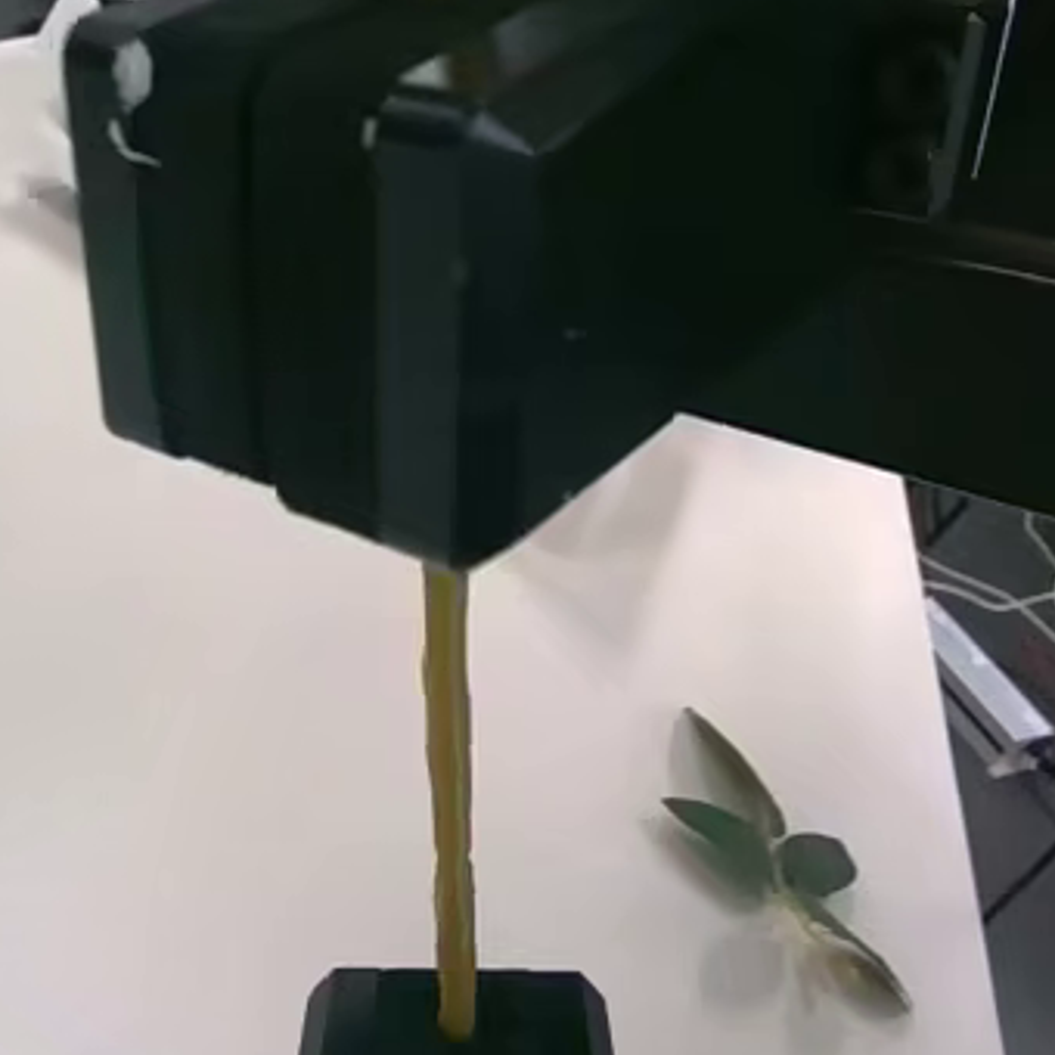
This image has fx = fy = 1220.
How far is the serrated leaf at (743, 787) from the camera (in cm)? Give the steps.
Physical span ~ 7.0 cm
Edge pixels: (685, 710), (780, 837)
Span in pixels = sqrt((780 - 685)**2 + (837 - 710)**2) = 159 px
Distance = focal length * physical span / span in pixels = 1220 * 7.0 / 159 = 53.7 cm
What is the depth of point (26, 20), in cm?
228.4
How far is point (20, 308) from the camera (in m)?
0.561
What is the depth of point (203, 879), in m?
0.373
